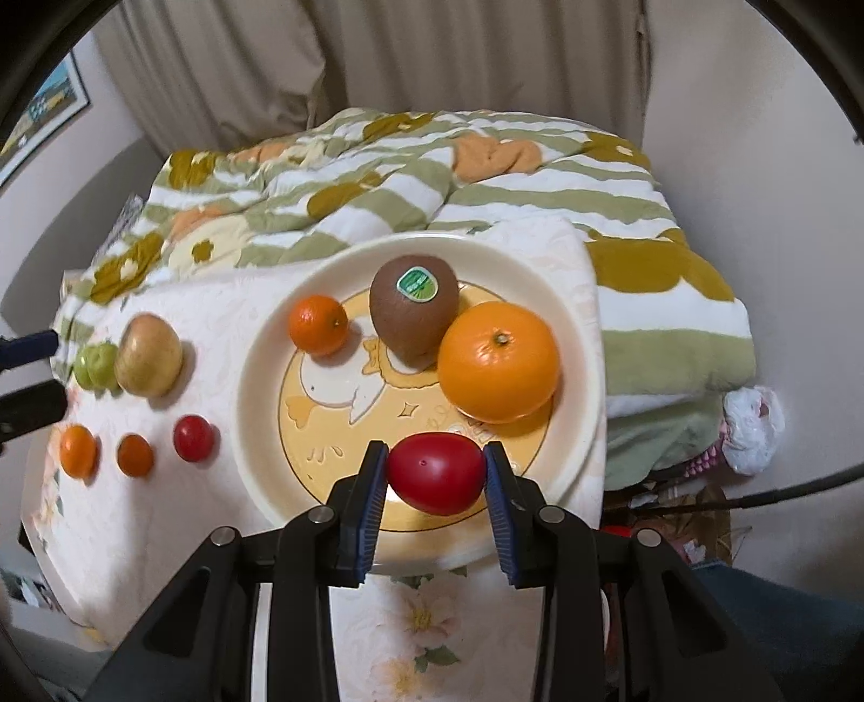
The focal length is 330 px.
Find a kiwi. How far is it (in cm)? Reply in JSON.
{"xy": [415, 291], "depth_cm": 16.8}
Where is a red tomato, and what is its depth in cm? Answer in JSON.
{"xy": [193, 432], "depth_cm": 17.5}
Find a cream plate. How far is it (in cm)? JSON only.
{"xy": [307, 418], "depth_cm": 18.7}
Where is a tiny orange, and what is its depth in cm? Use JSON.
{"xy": [316, 320], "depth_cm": 18.2}
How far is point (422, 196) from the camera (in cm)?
56.1
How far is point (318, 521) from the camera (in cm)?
7.4
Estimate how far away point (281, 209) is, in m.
0.65
